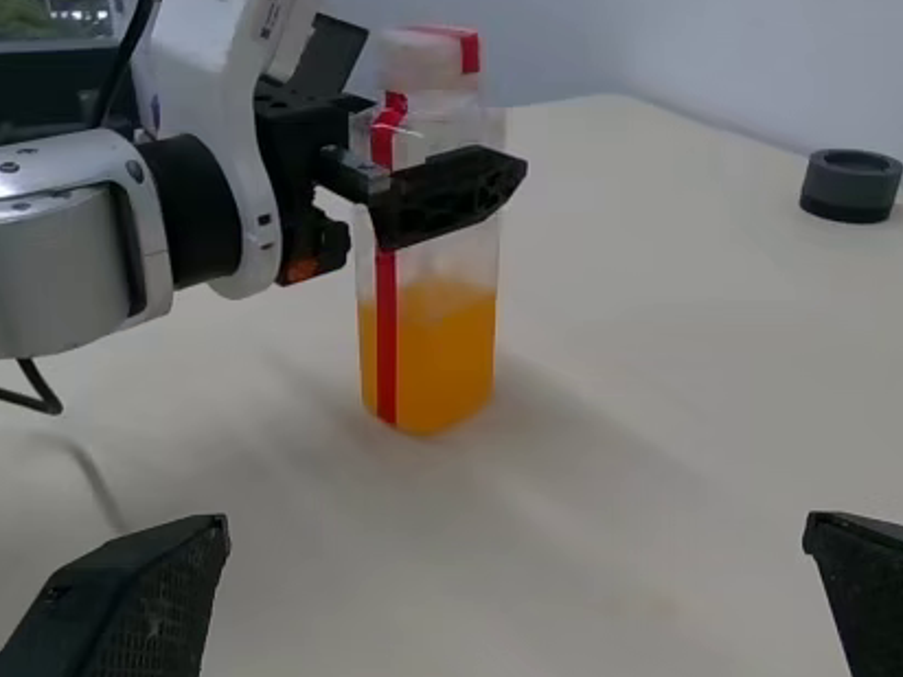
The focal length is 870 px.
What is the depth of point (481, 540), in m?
0.336
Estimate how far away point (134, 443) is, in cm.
37.7
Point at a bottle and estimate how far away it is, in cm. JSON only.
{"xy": [426, 299], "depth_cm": 35.1}
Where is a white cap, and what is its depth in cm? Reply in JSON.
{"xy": [421, 58], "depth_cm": 29.1}
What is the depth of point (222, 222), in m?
0.291
